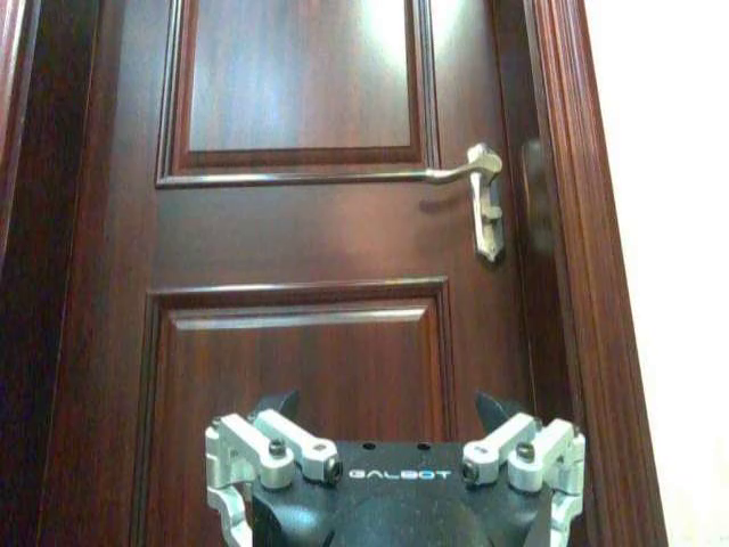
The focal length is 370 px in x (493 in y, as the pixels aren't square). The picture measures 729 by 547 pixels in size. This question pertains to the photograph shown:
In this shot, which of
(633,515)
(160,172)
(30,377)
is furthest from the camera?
(160,172)

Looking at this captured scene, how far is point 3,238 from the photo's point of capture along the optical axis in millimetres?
454

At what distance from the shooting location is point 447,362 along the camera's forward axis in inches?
21.83

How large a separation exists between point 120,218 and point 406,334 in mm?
458

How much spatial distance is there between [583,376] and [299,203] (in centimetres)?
43.4

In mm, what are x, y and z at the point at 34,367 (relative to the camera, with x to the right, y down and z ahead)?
(-442, 87, 485)

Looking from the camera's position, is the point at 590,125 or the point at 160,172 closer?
the point at 590,125

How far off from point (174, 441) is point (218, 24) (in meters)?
0.520

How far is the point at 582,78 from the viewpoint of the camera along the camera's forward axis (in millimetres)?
510

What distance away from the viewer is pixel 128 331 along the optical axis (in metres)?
0.538

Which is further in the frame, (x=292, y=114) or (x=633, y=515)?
(x=292, y=114)

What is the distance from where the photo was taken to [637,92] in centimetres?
53.6

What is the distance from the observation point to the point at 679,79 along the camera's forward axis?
1.779 ft

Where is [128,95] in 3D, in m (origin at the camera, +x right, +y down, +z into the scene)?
(-0.401, -0.227, 0.609)

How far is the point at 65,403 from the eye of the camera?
0.514 meters

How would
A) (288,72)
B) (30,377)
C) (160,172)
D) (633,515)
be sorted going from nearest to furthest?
(633,515) → (30,377) → (160,172) → (288,72)

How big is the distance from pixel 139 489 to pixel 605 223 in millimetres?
670

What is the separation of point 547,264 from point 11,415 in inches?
27.52

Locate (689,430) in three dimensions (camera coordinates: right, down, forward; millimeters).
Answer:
(392, 139, 456)

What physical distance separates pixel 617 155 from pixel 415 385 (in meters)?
0.375

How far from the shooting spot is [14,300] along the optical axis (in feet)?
1.525

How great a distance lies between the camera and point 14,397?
45.9 centimetres
